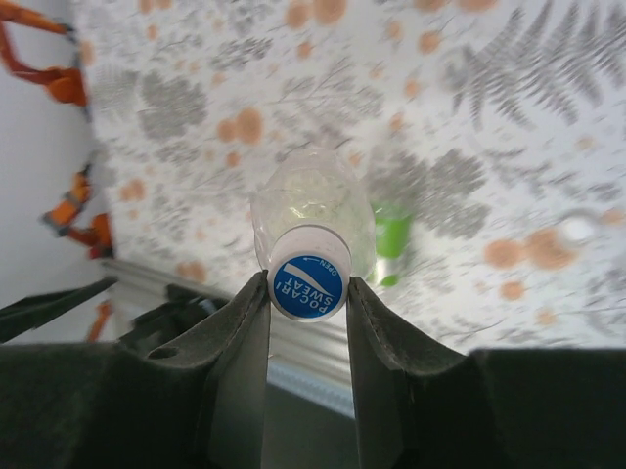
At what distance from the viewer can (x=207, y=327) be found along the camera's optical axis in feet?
0.292

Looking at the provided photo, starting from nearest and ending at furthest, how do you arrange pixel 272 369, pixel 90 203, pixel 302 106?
pixel 272 369, pixel 302 106, pixel 90 203

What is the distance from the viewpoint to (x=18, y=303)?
11.48 inches

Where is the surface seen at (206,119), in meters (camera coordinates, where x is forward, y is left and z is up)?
(0.532, 0.150, 0.157)

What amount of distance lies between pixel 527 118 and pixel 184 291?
0.549 meters

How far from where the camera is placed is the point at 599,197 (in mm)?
319

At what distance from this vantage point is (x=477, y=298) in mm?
396

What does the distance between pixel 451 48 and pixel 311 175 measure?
0.254m

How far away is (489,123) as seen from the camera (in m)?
0.348

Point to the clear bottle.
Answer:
[314, 201]

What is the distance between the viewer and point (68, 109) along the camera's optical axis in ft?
2.319

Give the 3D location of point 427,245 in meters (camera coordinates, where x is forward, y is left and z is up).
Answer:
(0.410, -0.120, -0.014)

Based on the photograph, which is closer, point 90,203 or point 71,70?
point 71,70

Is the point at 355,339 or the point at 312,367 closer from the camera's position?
the point at 355,339

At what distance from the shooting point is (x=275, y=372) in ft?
0.267

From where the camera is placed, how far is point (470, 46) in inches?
13.36

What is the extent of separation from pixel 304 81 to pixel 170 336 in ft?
1.277

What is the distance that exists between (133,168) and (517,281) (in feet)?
1.967
